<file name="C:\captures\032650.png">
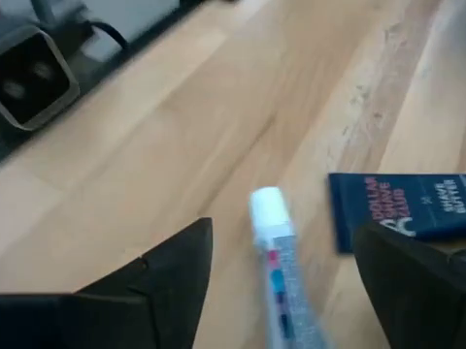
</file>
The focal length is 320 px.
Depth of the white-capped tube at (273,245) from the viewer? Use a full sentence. Judging by eye, the white-capped tube at (273,245) is 12.9cm from the camera.
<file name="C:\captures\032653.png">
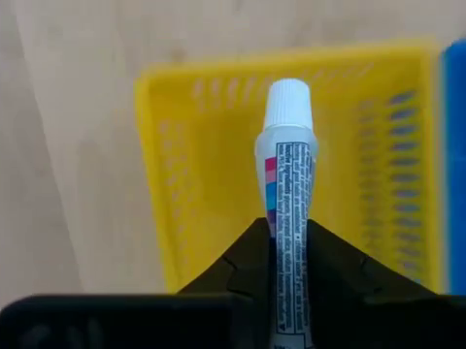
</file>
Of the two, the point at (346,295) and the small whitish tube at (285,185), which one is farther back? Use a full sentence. Measured from the camera, the farther of the point at (346,295) and the small whitish tube at (285,185) is the small whitish tube at (285,185).
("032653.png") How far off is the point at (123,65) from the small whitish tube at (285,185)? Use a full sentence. The actual distance between the small whitish tube at (285,185) and the point at (123,65) is close to 11.6cm.
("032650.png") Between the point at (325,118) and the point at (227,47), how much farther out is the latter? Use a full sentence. The point at (227,47) is farther from the camera than the point at (325,118) by 4.2cm.
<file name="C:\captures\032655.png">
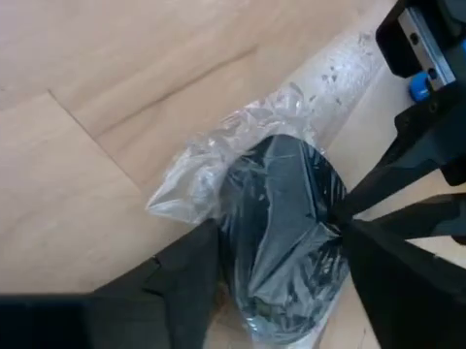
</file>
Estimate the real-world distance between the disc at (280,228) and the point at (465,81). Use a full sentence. The 3D distance between the disc at (280,228) and the point at (465,81) comes to 9.2cm.
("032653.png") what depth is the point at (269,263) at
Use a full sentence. Measured from the camera, the point at (269,263) is 8.0cm away.
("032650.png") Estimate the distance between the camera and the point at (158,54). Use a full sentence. Relative to the camera, the point at (158,54) sits at a depth of 23.6cm.
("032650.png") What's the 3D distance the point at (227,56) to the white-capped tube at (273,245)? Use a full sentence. The segment joining the point at (227,56) and the white-capped tube at (273,245) has a length of 15.8cm.
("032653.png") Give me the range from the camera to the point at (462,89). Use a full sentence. Judging by eye, the point at (462,89) is 17.2cm from the camera.
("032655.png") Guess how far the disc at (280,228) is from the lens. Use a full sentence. The distance between the lens and the disc at (280,228) is 12.1cm.
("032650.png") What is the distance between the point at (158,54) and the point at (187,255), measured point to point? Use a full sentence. The vector from the point at (158,54) to the point at (187,255) has a length of 19.5cm.
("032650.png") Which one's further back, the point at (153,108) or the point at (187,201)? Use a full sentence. In terms of distance to the camera, between the point at (153,108) and the point at (187,201) the larger belongs to the point at (153,108).
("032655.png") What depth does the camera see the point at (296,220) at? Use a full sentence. Along the camera's viewing axis, the point at (296,220) is 12.4cm out.
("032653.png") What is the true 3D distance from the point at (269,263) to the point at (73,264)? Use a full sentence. Measured in 3D, the distance from the point at (269,263) to the point at (73,264) is 13.8cm.
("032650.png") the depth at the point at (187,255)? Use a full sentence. Looking through the camera, the point at (187,255) is about 7.9cm away.
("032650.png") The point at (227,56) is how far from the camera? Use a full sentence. The depth of the point at (227,56) is 23.5cm.
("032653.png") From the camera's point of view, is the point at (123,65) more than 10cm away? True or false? true
